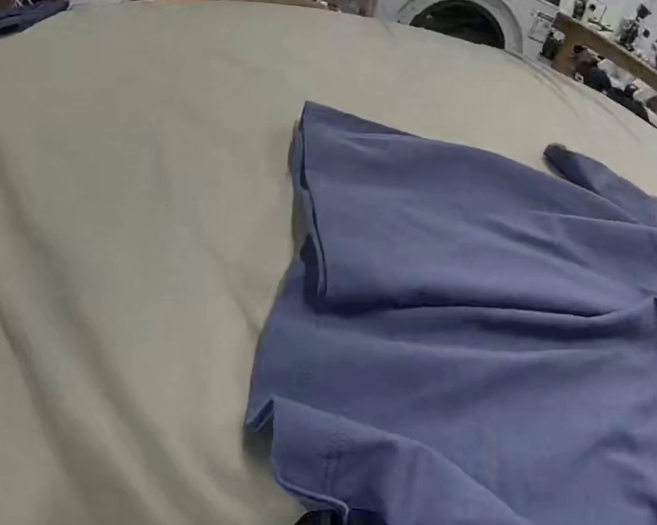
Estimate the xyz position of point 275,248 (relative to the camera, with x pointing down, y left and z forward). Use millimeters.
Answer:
(-7, 26, 192)

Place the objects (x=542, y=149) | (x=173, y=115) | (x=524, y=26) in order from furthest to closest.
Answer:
(x=524, y=26), (x=542, y=149), (x=173, y=115)

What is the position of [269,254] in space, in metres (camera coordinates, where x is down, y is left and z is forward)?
(-0.004, 0.029, 0.189)

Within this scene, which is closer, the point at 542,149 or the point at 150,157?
the point at 150,157

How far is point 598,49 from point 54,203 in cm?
162.9

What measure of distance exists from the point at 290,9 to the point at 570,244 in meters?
0.690

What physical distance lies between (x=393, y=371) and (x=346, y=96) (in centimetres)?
27.4

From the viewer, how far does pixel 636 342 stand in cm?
20.3

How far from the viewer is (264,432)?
0.134 metres

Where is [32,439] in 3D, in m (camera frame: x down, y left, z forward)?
(0.061, 0.116, 0.110)

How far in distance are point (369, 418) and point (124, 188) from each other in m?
0.182

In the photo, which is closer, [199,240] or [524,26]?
[199,240]

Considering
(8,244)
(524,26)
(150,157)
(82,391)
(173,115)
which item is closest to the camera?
(82,391)

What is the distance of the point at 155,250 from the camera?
176mm

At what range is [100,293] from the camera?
0.153 metres

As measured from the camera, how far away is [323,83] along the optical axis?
36.0cm

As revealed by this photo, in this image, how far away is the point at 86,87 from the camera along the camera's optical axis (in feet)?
1.001

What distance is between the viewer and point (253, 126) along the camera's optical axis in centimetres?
27.3

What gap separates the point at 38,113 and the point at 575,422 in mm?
449

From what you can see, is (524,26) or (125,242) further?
(524,26)

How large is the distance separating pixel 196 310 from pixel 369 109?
0.249 m

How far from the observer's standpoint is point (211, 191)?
0.213 metres

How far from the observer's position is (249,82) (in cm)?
33.5
